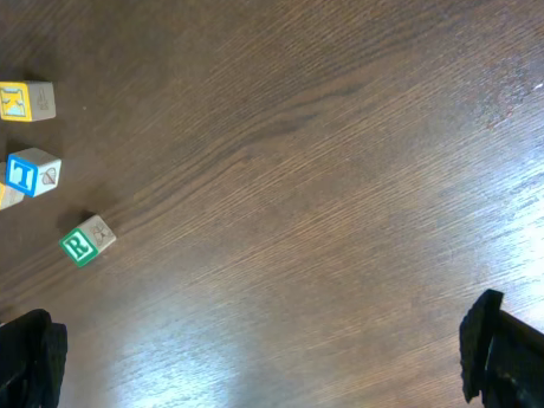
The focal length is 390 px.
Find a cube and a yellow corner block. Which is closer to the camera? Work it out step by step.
Cube: pixel (90, 238), depth ≈ 33.9 cm
Yellow corner block: pixel (12, 90), depth ≈ 30.5 cm
Comparison: 30.5 < 33.9
Closer: yellow corner block
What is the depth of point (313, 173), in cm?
30.3
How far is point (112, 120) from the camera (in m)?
0.327
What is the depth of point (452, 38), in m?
0.253
